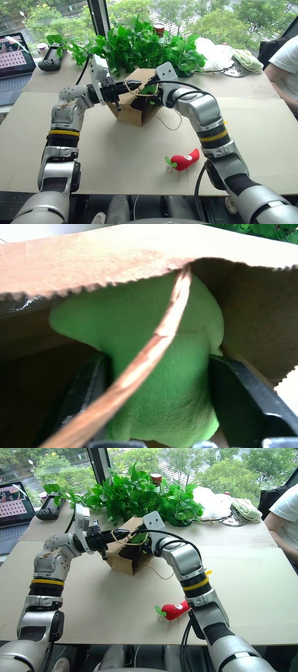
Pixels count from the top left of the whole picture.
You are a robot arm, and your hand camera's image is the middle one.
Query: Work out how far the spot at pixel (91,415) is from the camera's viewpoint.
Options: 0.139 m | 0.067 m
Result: 0.067 m
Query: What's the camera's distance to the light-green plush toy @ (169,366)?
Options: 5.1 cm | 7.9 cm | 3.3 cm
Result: 7.9 cm
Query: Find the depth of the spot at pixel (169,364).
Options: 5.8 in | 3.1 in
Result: 3.1 in
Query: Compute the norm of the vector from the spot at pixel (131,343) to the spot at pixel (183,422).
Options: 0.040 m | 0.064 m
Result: 0.040 m
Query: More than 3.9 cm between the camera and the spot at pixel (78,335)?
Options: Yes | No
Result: Yes
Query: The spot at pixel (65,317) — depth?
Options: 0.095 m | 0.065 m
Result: 0.095 m
